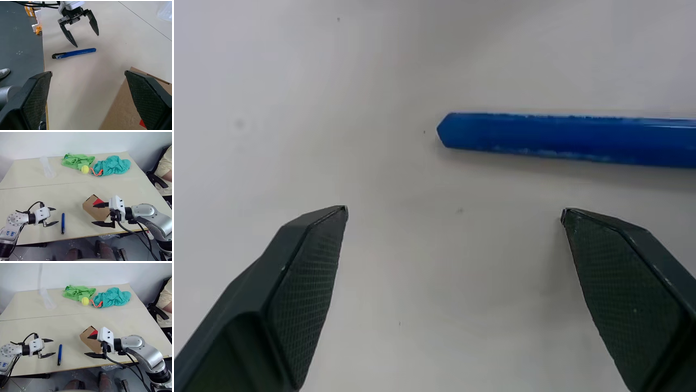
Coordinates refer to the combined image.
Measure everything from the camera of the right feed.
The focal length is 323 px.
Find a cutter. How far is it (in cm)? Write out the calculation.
Location: (565, 140)
Endpoints: (565, 158), (567, 116)
Apparent size = √((567 − 565)² + (158 − 116)²) = 42 px
Actual size ≈ 1.3 cm
Depth = focal length × actual size ÷ apparent size = 323 × 1.3 ÷ 42 = 10.0 cm
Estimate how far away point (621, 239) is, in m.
0.072
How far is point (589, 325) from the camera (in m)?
0.086
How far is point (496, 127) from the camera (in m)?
0.109
